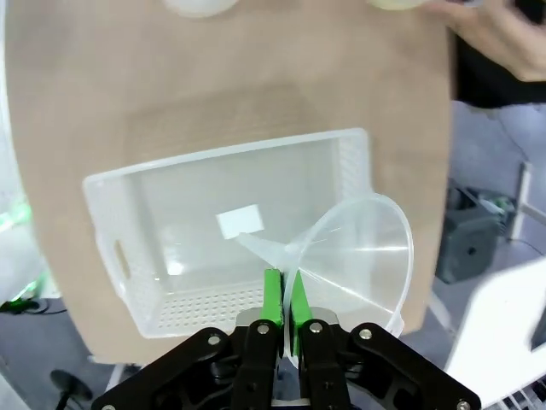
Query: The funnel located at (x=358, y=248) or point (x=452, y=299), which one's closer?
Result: That's the funnel located at (x=358, y=248).
